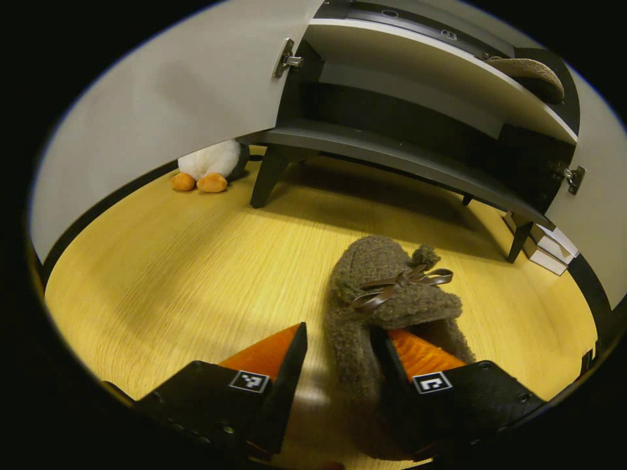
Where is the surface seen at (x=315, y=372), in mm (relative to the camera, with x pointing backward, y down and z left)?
(-113, 105, 3)

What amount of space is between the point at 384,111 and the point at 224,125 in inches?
13.93

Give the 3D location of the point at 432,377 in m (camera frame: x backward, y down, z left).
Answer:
(-0.054, 0.065, -0.043)

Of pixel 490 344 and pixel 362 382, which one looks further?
pixel 490 344

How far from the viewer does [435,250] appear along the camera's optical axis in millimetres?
243

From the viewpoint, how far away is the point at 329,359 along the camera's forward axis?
0.403ft

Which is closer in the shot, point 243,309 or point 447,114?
point 243,309

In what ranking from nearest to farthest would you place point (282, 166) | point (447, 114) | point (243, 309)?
1. point (243, 309)
2. point (282, 166)
3. point (447, 114)

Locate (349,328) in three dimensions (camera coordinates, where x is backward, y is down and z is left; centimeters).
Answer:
(-11.2, 6.3, -1.9)

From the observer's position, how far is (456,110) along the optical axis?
0.950 feet

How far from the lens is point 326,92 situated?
1.101 feet

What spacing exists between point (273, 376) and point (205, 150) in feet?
1.08

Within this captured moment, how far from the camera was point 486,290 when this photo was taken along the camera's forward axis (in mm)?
183

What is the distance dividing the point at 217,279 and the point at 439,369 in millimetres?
177

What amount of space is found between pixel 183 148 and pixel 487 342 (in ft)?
1.03

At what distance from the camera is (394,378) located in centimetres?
7.1

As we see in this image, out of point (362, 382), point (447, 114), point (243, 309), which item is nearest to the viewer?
point (362, 382)

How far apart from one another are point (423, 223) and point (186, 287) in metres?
0.33

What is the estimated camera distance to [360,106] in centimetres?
34.4

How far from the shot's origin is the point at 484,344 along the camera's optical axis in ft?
0.40

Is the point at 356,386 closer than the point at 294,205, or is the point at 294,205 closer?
the point at 356,386

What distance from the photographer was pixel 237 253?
197mm

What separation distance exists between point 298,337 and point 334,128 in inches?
12.10
